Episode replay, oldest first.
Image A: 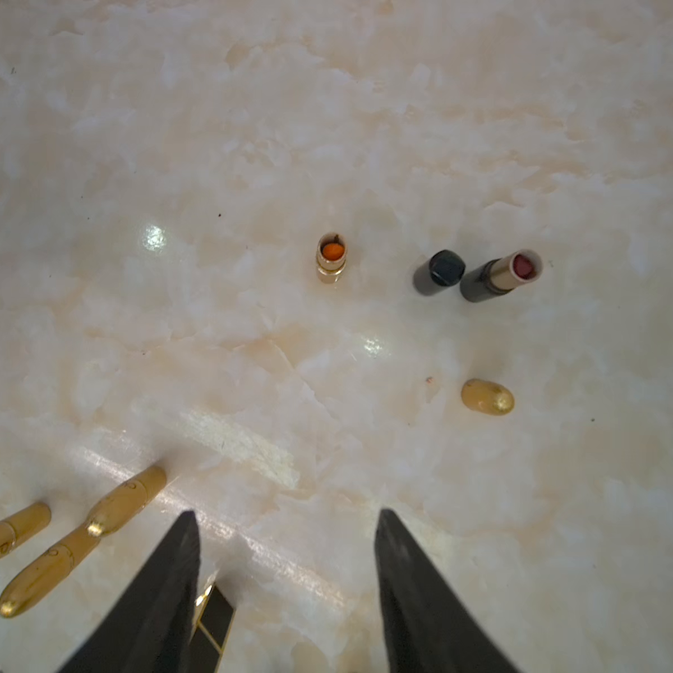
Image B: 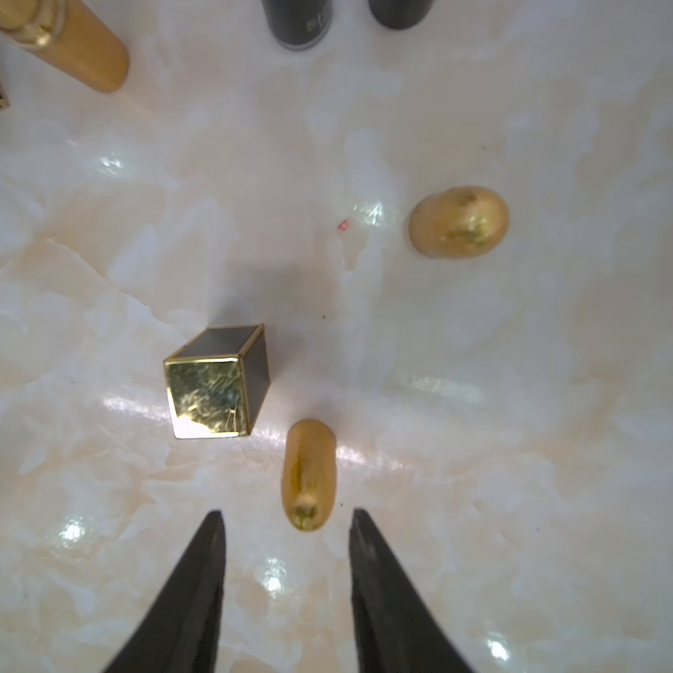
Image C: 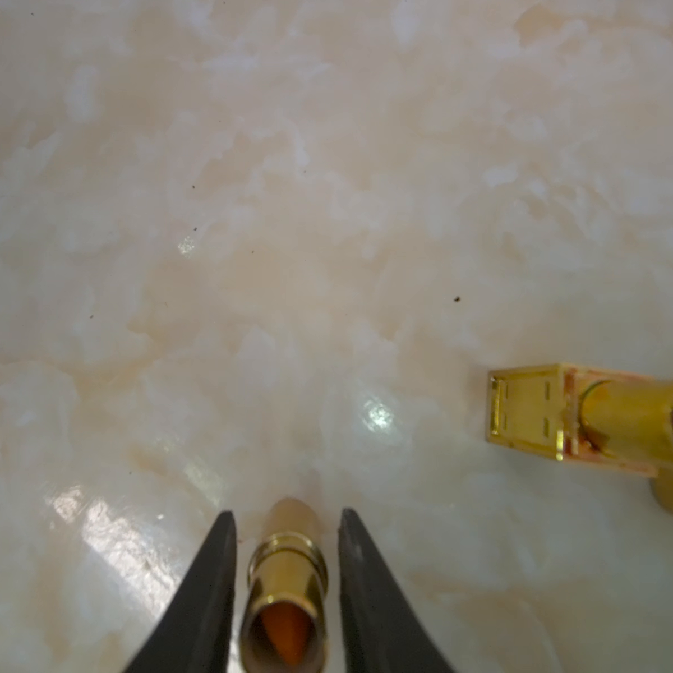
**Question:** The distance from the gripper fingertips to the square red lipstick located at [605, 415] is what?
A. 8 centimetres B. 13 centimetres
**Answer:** A.

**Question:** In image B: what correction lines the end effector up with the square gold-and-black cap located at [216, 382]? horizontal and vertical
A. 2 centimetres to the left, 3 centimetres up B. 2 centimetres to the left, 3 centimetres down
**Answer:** A.

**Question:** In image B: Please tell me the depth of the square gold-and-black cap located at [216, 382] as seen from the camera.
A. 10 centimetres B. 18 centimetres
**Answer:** A.

